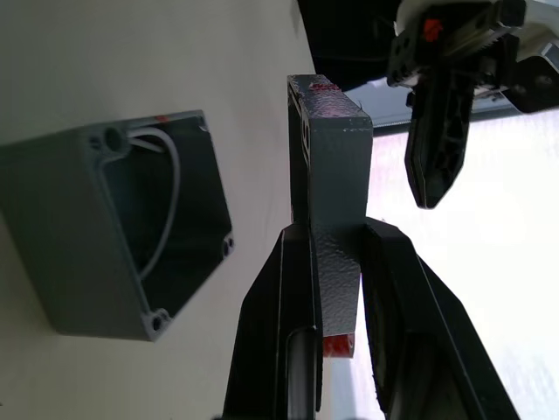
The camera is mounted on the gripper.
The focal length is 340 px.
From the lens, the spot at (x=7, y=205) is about 11.4 centimetres away.
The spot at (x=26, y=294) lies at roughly 11.9 centimetres from the camera.
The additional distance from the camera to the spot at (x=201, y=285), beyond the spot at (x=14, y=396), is 4.0 centimetres.
